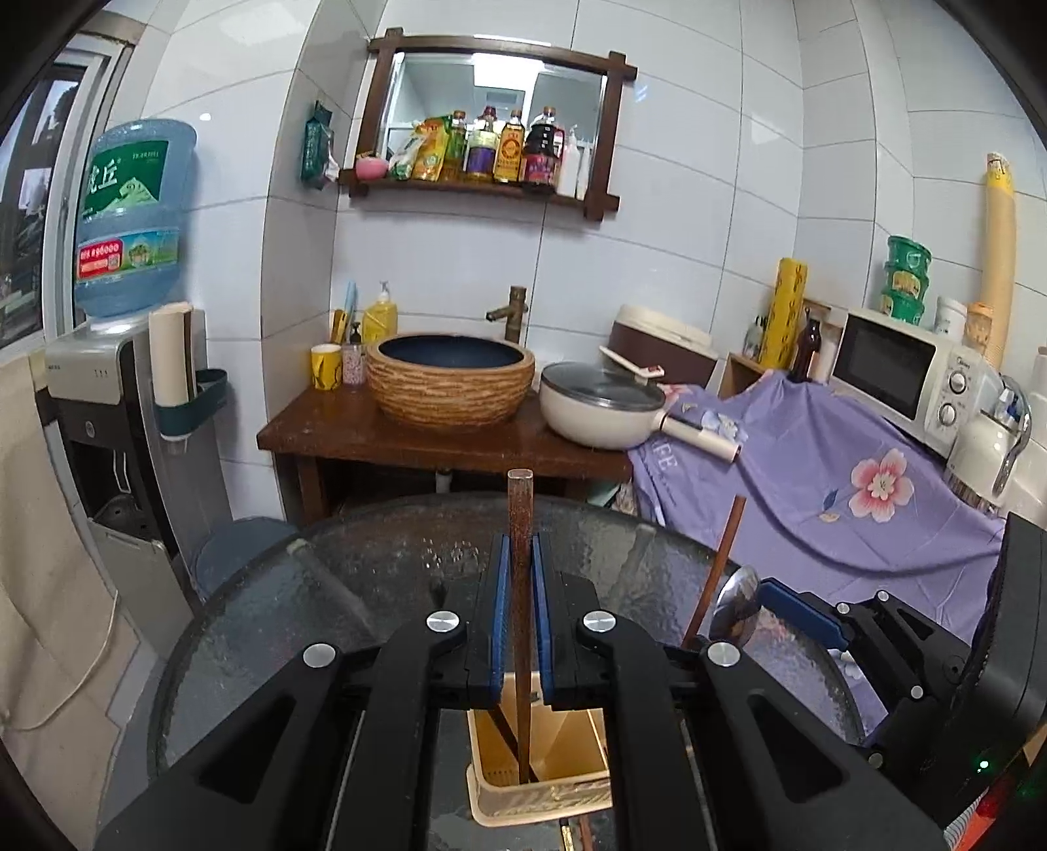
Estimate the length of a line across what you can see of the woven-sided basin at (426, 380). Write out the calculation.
Actual span ≈ 34.4 cm
Opposite edges: (367, 378), (530, 384)
Apparent span = √((530 - 367)² + (384 - 378)²) = 163 px
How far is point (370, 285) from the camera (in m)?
1.035
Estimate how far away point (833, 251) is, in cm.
88.4
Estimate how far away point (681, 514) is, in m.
0.779
